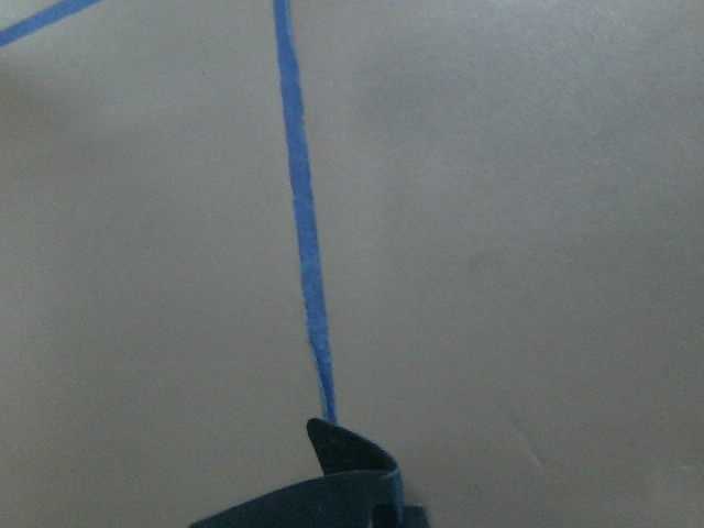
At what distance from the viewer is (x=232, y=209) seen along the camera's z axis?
0.246 m

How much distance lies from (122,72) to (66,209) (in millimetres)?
82

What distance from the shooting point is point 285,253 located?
0.769 feet

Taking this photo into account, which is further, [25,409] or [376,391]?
[25,409]

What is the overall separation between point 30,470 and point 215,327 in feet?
0.471

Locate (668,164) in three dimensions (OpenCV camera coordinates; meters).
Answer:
(0.114, -0.036, 0.184)

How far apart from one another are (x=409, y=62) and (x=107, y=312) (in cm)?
19.7

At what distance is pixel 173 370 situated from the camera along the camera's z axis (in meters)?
0.251

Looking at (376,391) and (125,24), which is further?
(125,24)

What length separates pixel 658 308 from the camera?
182 mm

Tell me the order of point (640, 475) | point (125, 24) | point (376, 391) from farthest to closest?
point (125, 24) > point (376, 391) > point (640, 475)

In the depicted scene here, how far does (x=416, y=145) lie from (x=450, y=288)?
0.063 m

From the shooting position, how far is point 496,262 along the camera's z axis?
7.95 inches

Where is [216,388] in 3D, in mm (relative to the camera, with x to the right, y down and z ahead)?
(-65, 60, 242)

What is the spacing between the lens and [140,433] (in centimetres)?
25.5

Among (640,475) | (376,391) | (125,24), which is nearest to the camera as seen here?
(640,475)

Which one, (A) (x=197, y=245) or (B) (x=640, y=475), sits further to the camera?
(A) (x=197, y=245)

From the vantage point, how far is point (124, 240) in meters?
0.268

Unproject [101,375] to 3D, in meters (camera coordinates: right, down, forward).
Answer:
(-0.132, 0.059, 0.267)

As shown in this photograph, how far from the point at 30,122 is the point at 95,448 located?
0.623 feet

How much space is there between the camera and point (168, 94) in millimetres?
264

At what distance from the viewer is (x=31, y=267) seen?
290 mm

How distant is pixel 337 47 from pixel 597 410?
0.187 metres
